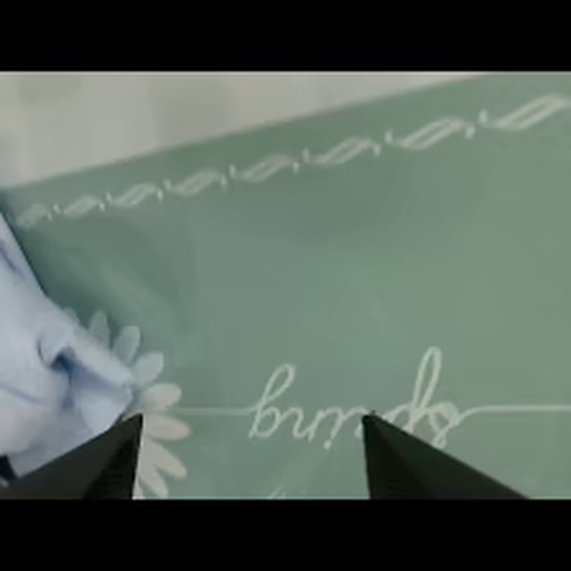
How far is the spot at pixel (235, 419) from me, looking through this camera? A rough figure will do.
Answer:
~30 cm.
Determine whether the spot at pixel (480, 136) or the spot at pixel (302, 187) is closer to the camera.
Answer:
The spot at pixel (480, 136).
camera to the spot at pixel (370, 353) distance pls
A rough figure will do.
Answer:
~26 cm.
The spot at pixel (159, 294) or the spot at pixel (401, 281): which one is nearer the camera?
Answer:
The spot at pixel (401, 281).
